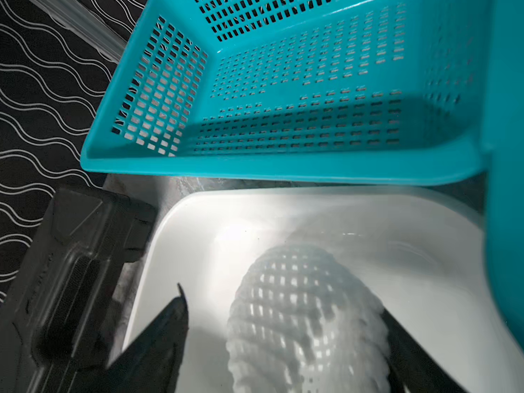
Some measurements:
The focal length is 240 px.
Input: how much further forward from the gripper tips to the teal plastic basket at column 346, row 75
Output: 0.206 meters in the pointing direction.
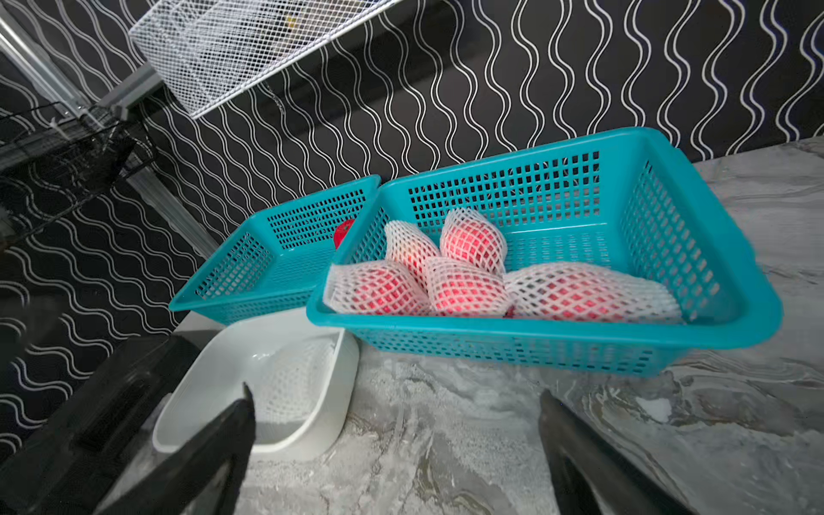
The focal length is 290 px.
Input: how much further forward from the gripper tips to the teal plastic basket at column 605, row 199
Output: 0.286 meters in the pointing direction.
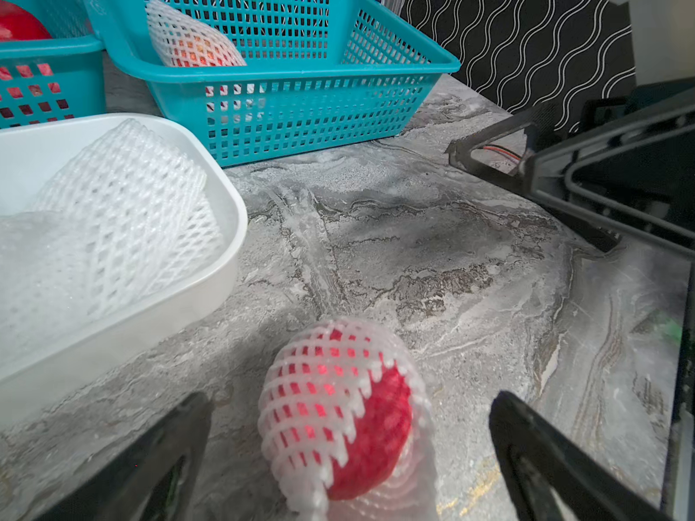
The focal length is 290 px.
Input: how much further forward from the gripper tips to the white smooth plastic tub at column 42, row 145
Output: 0.148 meters in the pointing direction.
